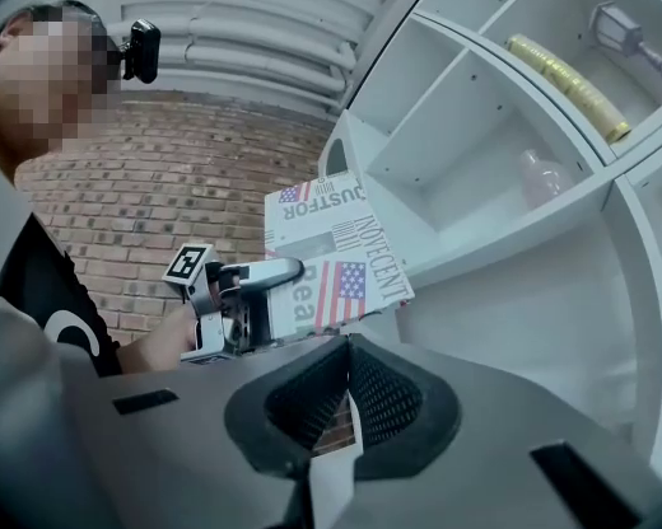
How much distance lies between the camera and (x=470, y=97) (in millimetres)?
259

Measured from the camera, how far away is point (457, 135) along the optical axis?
365 mm

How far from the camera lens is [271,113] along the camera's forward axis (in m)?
0.995

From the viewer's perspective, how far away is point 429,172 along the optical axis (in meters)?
0.502

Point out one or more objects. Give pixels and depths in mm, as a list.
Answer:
- book (338, 249): 249 mm

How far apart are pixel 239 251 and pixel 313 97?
3.611 ft

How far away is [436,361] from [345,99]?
1.482 meters

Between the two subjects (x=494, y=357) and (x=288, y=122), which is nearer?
(x=494, y=357)

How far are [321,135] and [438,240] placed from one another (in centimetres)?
104.9

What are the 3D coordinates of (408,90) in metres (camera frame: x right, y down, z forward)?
(0.266, -0.607, 0.484)

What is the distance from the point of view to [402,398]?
2.61 inches

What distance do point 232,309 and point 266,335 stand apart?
5.7 centimetres

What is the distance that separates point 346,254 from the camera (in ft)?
0.798

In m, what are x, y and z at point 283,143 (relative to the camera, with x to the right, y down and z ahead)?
(-0.283, -0.684, 0.954)

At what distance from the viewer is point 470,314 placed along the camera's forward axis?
49.0 centimetres

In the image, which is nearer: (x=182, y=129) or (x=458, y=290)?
(x=458, y=290)

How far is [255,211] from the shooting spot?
78.0 centimetres

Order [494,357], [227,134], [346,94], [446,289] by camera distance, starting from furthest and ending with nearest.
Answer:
[346,94]
[227,134]
[446,289]
[494,357]
